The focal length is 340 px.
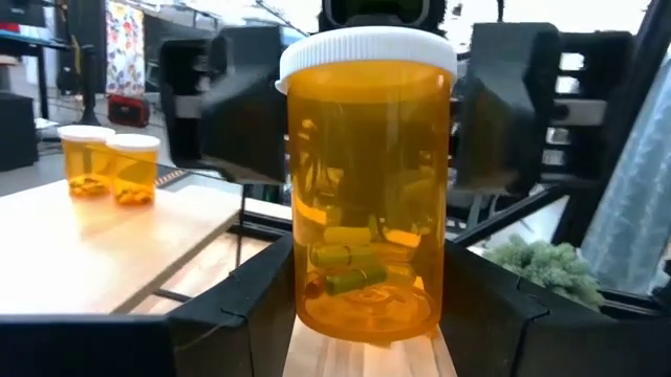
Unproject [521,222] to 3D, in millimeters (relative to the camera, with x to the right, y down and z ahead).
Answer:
(309, 53, 567)

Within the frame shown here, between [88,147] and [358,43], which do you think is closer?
[358,43]

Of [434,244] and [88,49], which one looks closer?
[434,244]

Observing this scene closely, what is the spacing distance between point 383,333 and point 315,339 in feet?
1.22

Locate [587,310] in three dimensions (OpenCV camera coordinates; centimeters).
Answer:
(4.6, 2.2, 6.1)

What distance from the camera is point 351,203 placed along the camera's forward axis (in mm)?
81

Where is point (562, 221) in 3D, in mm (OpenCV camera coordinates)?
(375, 50, 561)

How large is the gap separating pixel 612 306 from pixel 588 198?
0.21 meters

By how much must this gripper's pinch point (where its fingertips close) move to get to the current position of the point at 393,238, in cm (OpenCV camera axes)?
(0.3, -0.8, -2.8)

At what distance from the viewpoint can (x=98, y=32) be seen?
364.1 cm

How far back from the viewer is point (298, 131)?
0.09 meters

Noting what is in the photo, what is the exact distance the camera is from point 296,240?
9.1cm

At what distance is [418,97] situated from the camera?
7.9 cm

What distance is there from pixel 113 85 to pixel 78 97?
0.89m

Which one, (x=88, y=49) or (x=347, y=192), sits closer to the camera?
(x=347, y=192)

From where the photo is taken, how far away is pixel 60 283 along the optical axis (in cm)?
22.8

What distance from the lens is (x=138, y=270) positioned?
0.836 ft

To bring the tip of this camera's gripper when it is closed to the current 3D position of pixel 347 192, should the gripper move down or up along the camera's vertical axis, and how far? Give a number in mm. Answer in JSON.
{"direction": "up", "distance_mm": 19}

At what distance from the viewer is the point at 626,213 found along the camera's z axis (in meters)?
2.35

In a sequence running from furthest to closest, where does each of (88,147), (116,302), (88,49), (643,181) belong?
(88,49), (643,181), (88,147), (116,302)

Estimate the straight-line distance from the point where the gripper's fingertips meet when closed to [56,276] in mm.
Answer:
243

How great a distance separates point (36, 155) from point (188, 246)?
11.287 ft

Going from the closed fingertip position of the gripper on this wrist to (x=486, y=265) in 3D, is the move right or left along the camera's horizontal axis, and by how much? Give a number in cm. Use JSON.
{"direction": "right", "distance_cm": 2.6}

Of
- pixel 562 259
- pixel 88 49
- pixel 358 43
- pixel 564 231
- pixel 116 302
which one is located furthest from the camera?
pixel 88 49

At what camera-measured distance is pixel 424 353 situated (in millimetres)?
429

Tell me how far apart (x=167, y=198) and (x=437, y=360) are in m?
0.38

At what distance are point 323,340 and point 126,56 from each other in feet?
17.67
